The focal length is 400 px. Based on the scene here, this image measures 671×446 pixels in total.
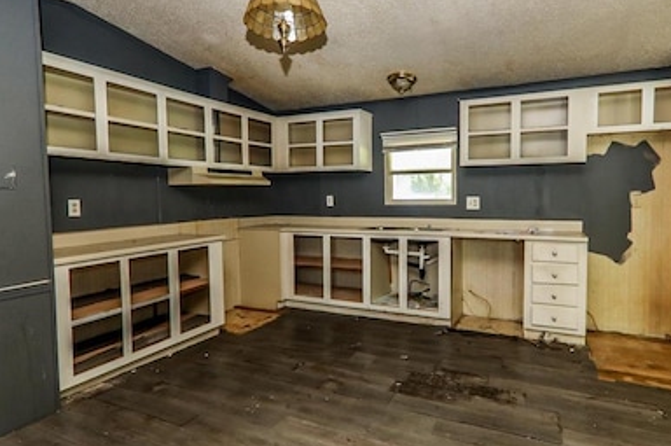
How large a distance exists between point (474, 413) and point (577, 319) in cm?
140

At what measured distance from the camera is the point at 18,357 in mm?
2292

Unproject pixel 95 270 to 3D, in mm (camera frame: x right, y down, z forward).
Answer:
(-1754, 345, 3177)

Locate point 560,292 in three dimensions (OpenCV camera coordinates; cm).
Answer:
(179, 55, 297)

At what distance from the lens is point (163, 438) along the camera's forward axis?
6.88 ft

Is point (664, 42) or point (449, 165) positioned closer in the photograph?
point (664, 42)

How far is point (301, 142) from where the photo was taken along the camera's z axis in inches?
168

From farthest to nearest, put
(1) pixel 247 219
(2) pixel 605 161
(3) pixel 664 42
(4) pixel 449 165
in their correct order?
1. (1) pixel 247 219
2. (4) pixel 449 165
3. (2) pixel 605 161
4. (3) pixel 664 42

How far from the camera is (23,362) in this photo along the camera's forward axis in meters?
2.31

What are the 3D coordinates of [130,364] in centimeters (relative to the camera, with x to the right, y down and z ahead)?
(-138, 97, 292)

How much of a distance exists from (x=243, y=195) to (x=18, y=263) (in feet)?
8.09

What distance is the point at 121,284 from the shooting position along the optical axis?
2.82m

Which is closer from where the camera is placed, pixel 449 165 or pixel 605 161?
pixel 605 161

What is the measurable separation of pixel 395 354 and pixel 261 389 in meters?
1.00

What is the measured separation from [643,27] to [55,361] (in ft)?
13.8

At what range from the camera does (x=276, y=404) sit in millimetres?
2349

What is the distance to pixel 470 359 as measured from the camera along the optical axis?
2804 millimetres

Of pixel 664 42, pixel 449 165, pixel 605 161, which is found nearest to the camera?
pixel 664 42

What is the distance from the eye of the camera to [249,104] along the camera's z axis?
14.6ft

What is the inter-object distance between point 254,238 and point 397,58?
2273mm

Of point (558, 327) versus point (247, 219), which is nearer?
point (558, 327)

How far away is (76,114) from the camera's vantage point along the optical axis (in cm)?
275

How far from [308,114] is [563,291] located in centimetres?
298
